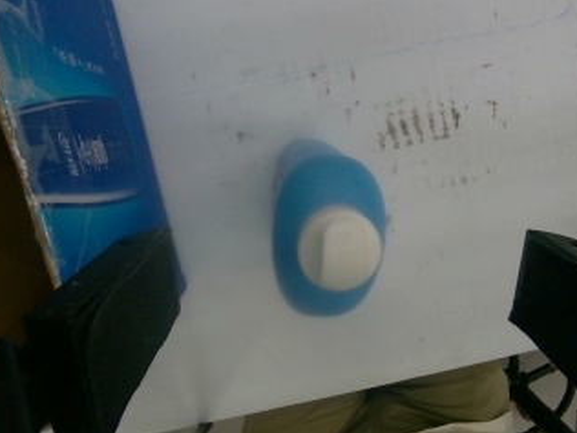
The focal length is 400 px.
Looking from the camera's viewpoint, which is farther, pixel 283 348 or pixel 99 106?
pixel 283 348

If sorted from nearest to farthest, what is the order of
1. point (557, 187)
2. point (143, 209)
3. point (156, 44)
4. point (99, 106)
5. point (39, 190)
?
point (39, 190) → point (99, 106) → point (143, 209) → point (156, 44) → point (557, 187)

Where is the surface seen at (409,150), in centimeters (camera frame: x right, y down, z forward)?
(10.4, -5.6, 33.4)

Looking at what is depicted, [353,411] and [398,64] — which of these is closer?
[398,64]

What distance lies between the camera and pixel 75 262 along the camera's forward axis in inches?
7.37

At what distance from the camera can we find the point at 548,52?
320mm

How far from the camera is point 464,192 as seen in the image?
0.344 meters

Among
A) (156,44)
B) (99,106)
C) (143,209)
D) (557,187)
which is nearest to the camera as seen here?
(99,106)

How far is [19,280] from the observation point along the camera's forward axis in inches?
11.11

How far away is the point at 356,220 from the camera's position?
14.7cm

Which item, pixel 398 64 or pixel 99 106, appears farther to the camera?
pixel 398 64

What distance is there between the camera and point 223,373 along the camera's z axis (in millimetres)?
371

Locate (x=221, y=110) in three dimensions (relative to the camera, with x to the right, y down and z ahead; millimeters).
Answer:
(-53, -85, 321)

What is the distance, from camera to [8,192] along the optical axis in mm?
289

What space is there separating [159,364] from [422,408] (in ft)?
1.180

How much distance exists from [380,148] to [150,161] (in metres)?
0.188

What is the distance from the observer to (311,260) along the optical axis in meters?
0.151

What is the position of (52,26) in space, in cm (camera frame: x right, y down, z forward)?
(-11.9, -9.6, 20.4)

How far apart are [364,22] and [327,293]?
0.789 feet

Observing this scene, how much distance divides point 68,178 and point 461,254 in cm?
31.4

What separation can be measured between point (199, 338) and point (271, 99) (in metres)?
0.220

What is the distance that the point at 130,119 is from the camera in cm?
29.1
